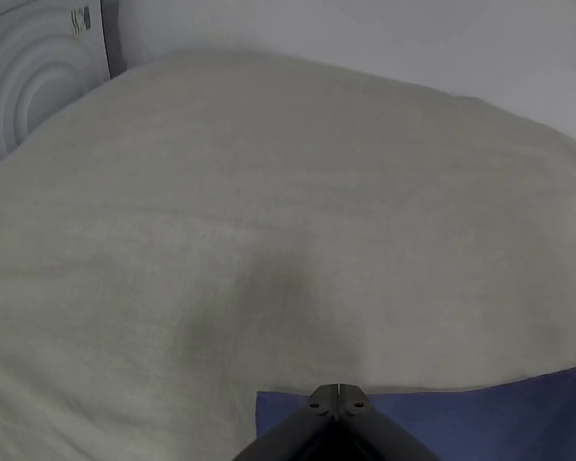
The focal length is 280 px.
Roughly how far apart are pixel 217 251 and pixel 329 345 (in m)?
0.114

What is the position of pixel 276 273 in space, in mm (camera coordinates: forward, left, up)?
(212, 9, -32)

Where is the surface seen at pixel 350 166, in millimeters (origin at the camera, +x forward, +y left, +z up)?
(314, -69, 74)

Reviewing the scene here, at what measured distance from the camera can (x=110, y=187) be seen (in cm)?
28.1

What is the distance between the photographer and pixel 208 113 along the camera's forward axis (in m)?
0.402

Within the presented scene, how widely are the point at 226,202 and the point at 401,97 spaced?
47.9 centimetres

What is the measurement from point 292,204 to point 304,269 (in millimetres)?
73

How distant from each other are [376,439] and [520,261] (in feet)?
0.907

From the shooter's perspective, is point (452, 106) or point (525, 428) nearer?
point (525, 428)

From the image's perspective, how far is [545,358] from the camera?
15.5cm

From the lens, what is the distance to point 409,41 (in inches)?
25.40

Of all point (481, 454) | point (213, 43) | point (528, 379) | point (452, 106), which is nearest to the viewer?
point (481, 454)

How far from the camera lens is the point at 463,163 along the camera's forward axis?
1.147 feet

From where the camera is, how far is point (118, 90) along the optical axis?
1.704 ft

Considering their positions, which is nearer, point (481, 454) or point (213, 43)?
point (481, 454)

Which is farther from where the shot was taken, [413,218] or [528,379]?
[413,218]

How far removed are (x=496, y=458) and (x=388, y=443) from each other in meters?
0.148

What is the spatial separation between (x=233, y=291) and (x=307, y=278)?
5.5 centimetres

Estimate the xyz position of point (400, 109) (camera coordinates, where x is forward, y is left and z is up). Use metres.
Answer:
(0.476, -0.200, 0.235)

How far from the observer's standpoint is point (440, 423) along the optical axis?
13.1cm

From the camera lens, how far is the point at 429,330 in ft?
0.591

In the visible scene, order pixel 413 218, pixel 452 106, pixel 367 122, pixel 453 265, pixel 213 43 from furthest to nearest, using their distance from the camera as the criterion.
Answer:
1. pixel 213 43
2. pixel 452 106
3. pixel 367 122
4. pixel 413 218
5. pixel 453 265

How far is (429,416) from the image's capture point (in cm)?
13.5
